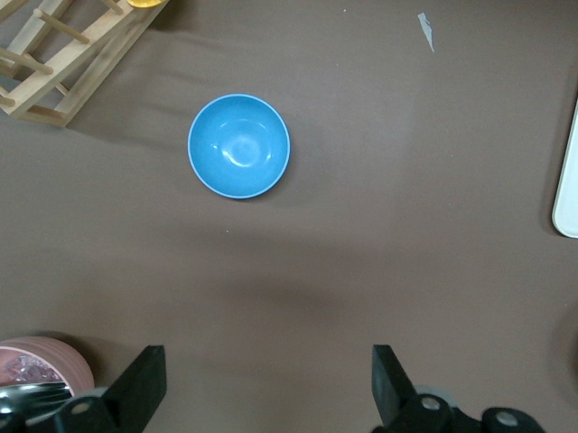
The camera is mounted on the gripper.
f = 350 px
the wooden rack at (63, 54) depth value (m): 0.430
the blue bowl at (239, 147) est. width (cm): 13.5
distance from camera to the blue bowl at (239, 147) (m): 0.495
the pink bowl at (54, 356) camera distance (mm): 491
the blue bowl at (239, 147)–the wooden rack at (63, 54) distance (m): 0.242
